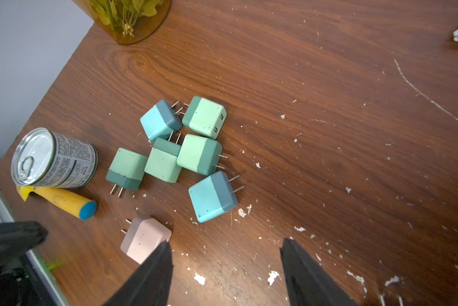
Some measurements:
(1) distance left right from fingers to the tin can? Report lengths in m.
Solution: left: 0.228
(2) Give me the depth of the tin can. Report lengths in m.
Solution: 0.230
